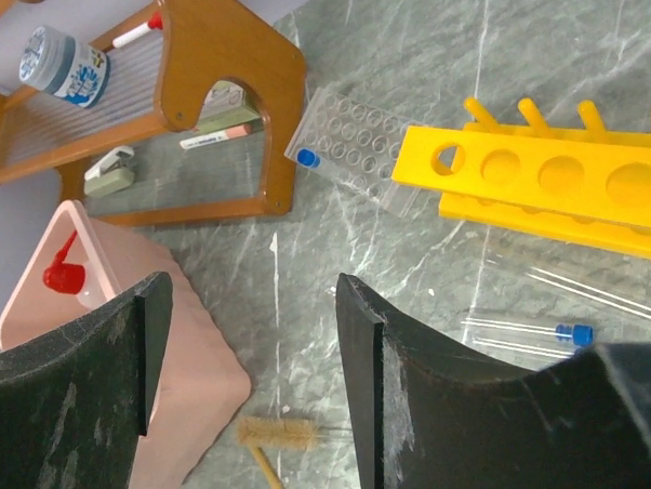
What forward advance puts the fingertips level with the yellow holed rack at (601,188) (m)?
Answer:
0.084 metres
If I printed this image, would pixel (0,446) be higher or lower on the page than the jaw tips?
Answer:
lower
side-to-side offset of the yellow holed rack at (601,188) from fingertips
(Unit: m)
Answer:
0.172 metres to the right
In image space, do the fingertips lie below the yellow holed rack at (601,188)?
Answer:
yes
